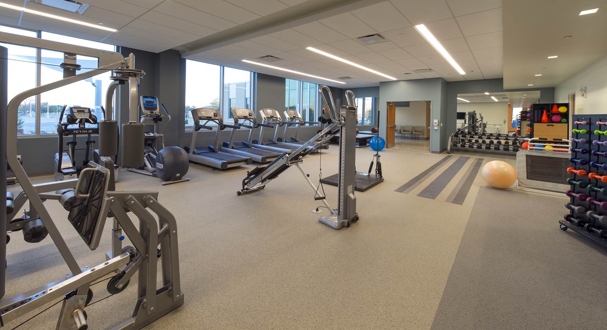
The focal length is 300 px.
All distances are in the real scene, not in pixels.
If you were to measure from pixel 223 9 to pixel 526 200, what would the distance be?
538 cm

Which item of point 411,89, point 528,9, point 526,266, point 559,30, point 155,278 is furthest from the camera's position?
point 411,89

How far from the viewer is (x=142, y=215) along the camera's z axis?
1.71 m

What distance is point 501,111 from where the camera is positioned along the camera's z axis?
19094 millimetres

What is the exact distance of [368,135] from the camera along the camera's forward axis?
1296 cm

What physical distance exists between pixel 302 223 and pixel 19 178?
8.12 feet

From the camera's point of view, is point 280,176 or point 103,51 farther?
point 280,176

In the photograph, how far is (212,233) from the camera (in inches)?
124

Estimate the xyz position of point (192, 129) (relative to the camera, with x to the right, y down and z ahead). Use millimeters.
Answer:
(-3207, -1038, 8672)

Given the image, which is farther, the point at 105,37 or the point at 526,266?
the point at 105,37

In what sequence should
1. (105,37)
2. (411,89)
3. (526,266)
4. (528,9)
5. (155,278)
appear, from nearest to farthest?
(155,278) → (526,266) → (528,9) → (105,37) → (411,89)

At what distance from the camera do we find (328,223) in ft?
11.2

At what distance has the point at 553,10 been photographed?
351 cm

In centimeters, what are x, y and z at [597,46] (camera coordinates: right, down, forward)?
(505, -203, 516)

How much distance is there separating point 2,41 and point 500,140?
14.3 metres

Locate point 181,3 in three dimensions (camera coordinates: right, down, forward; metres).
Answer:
(-1.73, -2.28, 4.23)

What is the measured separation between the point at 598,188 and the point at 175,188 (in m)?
5.47

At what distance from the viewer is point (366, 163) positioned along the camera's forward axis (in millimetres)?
7961

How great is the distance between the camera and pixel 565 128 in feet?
18.4

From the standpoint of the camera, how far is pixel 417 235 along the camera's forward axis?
317cm

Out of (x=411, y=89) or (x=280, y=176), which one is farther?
(x=411, y=89)

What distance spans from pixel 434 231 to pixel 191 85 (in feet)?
24.4

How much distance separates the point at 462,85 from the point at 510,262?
10191 mm
